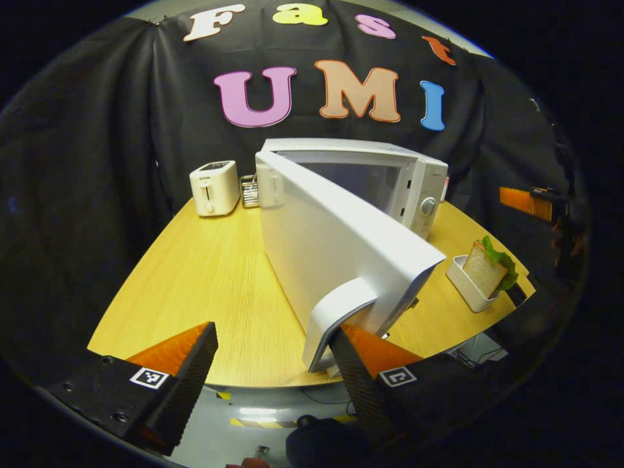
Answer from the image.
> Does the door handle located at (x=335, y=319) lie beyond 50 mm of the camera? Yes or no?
yes
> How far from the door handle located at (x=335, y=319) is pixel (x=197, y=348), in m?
About 0.085 m.
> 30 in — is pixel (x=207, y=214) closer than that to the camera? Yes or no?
yes
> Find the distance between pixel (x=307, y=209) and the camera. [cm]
Its depth is about 19.1 cm.
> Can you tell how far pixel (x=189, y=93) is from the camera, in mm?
Around 528 mm.
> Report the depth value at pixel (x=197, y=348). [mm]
The depth is 91 mm.
